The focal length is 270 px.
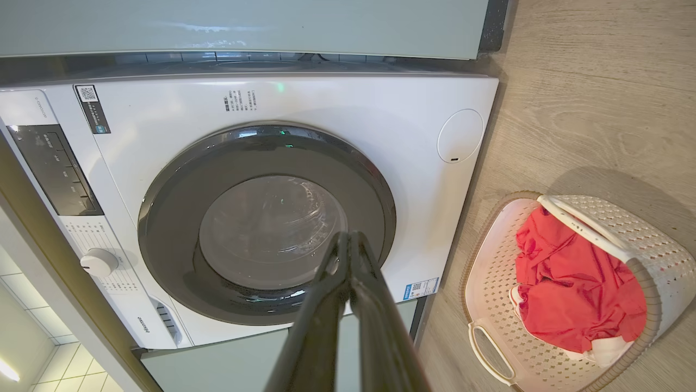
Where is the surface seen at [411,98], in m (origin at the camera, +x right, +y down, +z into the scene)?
(0.122, -0.174, 0.489)

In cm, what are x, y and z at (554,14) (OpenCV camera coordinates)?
(35.3, -30.3, 43.2)

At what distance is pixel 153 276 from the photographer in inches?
19.38

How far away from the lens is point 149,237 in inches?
17.78

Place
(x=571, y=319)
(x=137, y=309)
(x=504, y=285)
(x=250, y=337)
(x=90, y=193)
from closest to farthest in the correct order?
(x=571, y=319), (x=90, y=193), (x=504, y=285), (x=137, y=309), (x=250, y=337)

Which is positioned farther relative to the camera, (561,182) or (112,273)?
(112,273)

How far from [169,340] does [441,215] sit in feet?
2.343

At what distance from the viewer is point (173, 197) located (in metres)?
0.436

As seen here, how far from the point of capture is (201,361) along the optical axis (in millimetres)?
693

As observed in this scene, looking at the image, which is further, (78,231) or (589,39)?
(78,231)

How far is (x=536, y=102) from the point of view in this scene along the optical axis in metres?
0.479

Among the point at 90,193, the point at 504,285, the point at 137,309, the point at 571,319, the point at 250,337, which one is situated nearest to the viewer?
the point at 571,319

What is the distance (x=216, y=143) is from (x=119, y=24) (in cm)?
20.1

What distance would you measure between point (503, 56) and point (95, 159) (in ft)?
2.498

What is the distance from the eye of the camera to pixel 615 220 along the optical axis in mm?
309

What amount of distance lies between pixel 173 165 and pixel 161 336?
45.2 centimetres

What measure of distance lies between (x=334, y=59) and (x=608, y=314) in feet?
1.806

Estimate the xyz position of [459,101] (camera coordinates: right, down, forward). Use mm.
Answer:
(221, -180, 518)

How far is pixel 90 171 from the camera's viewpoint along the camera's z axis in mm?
412

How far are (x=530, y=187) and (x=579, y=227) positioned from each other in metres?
0.258

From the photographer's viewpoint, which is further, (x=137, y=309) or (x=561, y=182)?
(x=137, y=309)

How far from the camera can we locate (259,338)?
2.291 feet

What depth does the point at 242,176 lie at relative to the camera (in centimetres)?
45.7
